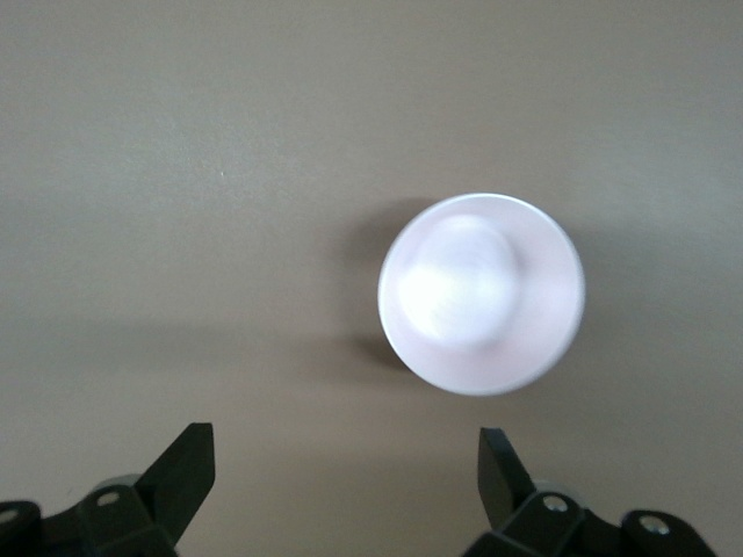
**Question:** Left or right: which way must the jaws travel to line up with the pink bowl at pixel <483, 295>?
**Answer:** Right

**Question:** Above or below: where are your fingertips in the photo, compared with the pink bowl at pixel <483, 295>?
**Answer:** Below

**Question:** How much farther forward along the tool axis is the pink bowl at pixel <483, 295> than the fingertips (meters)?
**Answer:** 0.143 meters

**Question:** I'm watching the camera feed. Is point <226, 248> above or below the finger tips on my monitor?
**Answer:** Above

